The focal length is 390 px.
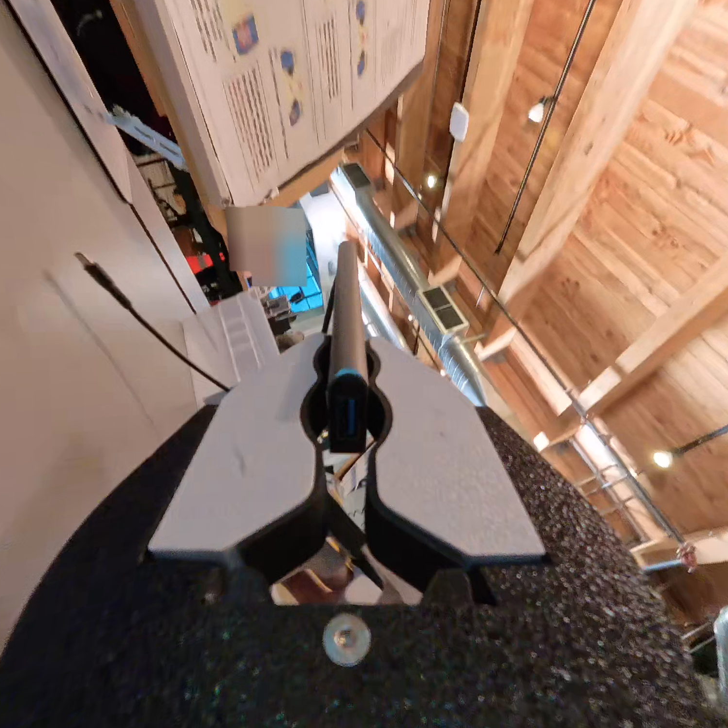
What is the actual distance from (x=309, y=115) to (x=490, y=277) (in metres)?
4.56

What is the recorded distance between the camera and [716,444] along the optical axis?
9.209 ft

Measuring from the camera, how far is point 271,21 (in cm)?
37.1

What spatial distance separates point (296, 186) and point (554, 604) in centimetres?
56.1

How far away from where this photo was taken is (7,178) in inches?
7.81

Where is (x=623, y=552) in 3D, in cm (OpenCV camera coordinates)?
(4.2, 3.0, 6.4)

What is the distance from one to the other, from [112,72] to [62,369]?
1.98m

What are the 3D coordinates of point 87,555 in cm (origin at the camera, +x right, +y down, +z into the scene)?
(-4.4, 3.0, 6.0)

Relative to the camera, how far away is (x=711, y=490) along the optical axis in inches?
116.20

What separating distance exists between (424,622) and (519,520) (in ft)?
0.09

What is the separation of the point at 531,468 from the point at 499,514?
0.047 ft

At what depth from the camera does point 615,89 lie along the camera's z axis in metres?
2.40

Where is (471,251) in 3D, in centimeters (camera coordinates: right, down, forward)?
(132.4, -139.9, 492.2)

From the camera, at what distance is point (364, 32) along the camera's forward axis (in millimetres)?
478

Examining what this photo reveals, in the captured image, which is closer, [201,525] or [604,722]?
[604,722]

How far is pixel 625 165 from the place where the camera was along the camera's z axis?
277.8 centimetres

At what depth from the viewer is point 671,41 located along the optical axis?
7.467 ft

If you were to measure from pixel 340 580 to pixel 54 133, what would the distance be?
38.6 centimetres

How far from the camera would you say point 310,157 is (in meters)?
0.52
